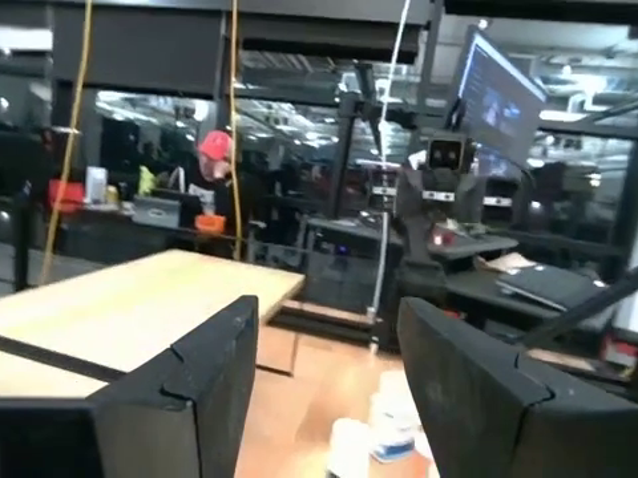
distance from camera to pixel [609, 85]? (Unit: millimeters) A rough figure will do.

Around 3031 mm

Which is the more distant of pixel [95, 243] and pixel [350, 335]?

Pixel [95, 243]

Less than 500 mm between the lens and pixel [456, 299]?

No

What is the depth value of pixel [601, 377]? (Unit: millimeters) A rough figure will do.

Around 710 mm

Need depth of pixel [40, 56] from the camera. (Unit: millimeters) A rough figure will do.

Around 3180 mm

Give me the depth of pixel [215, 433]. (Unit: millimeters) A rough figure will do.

Around 69 mm

